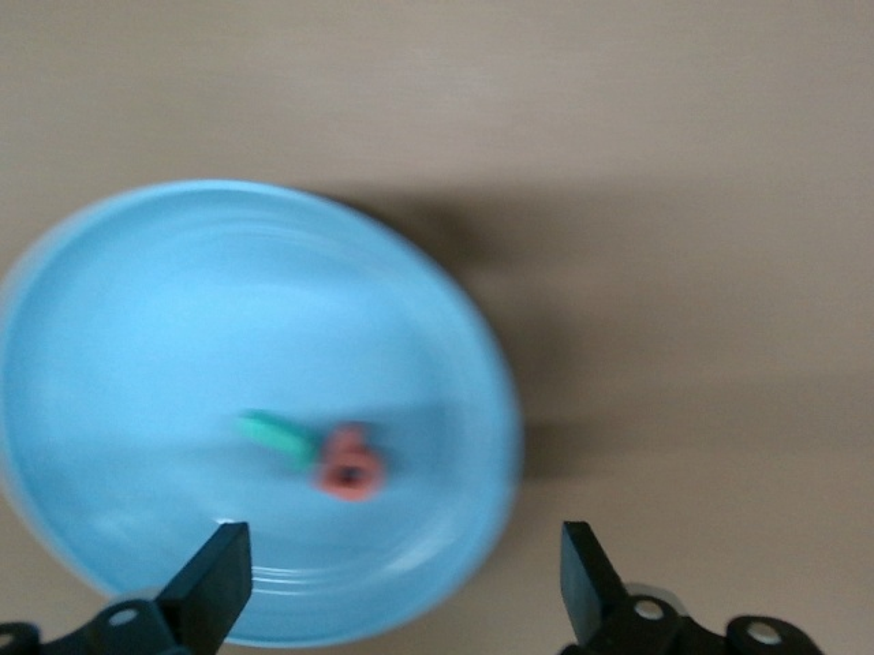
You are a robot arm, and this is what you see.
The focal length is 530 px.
Vertical gripper aim correction toward the blue plate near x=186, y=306 (wrist cam)	Up.
the blue plate sideways correction	Left 0.088 metres.
the blue plate distance from viewpoint	0.203 metres.
